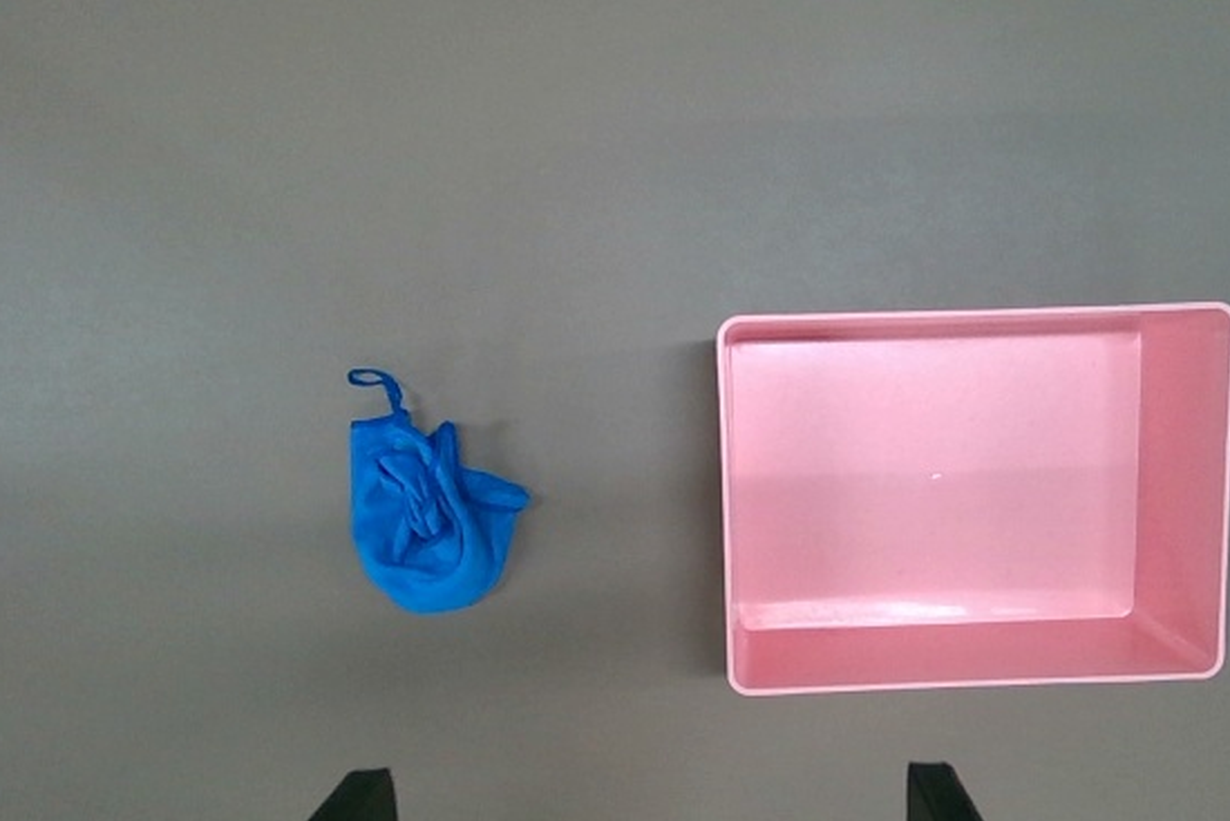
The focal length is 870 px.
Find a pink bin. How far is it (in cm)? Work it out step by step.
Location: (976, 495)
Opposite edges: (725, 505), (1227, 491)
Size in pixels = sqrt((1227 - 725)**2 + (505 - 491)**2) = 502 px
Actual size ~ 33.0 cm
Depth = focal length * actual size / size in pixels = 870 * 33.0 / 502 = 57.2 cm
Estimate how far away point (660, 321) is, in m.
0.619
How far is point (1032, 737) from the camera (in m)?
0.658
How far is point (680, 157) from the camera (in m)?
0.604
